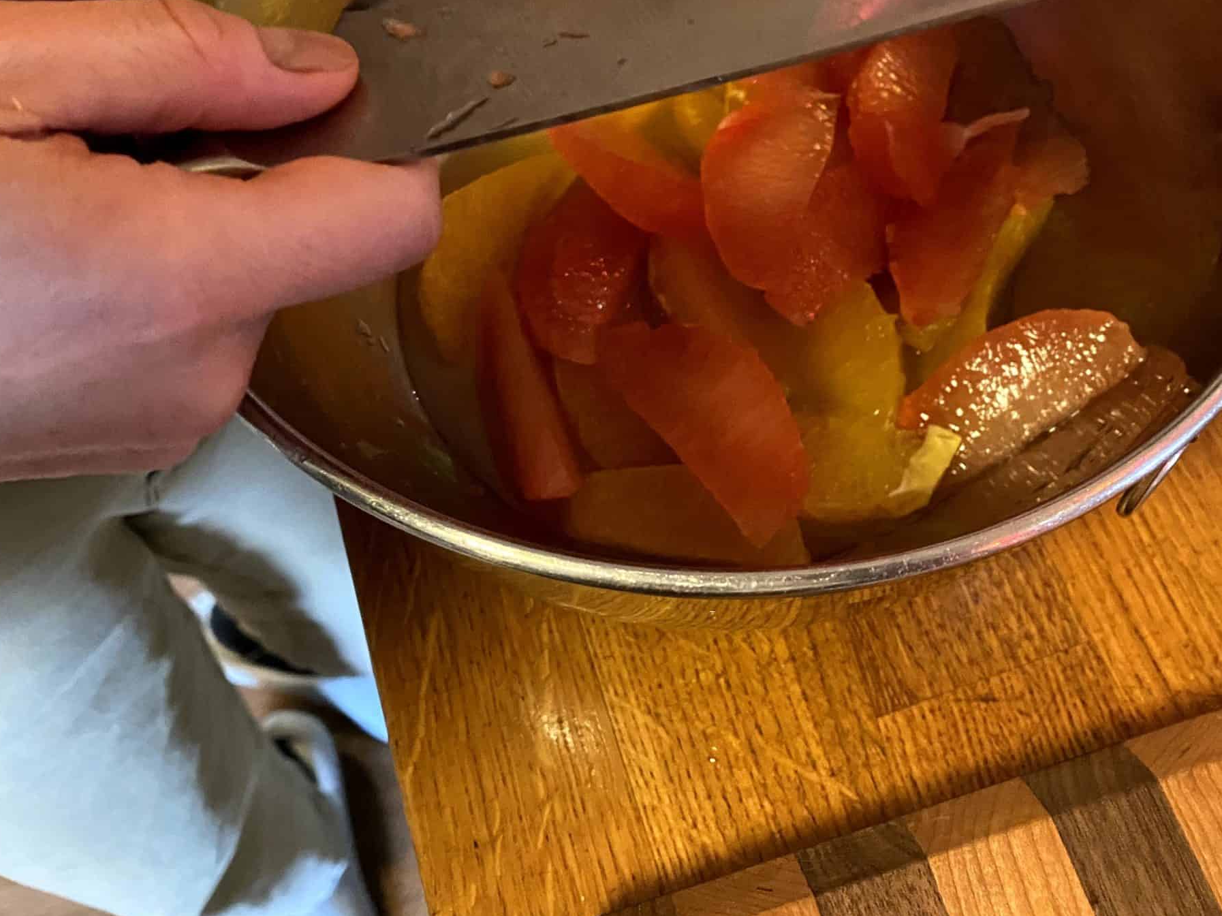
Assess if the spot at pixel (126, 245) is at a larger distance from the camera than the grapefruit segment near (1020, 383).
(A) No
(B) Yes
(A)
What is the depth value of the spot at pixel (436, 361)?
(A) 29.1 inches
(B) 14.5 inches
(B)
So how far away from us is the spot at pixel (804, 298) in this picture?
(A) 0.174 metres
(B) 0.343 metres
(B)
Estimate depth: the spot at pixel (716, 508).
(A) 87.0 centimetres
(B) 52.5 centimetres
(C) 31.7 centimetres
(C)
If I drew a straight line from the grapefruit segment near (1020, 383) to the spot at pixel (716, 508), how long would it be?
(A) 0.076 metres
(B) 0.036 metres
(A)
